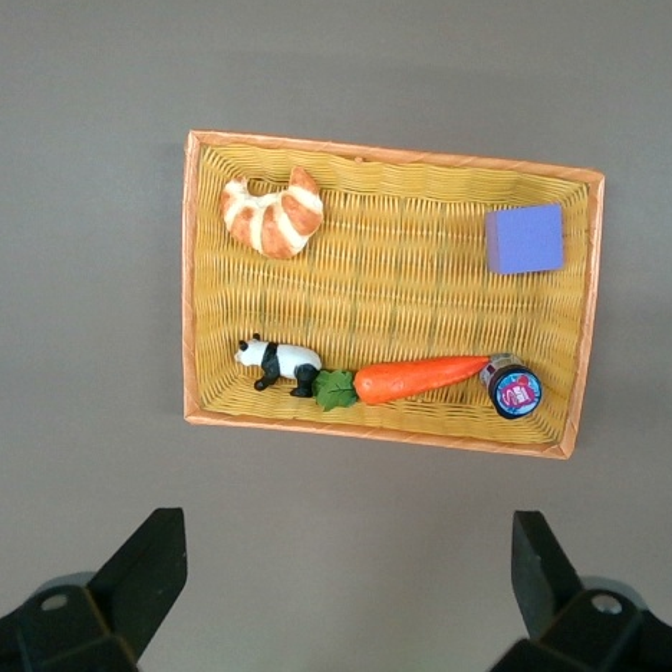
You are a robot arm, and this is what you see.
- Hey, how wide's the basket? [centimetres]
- Approx. 28.3 centimetres.
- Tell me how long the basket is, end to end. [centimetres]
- Approx. 40.2 centimetres.
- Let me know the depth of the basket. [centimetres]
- Approx. 59.9 centimetres.
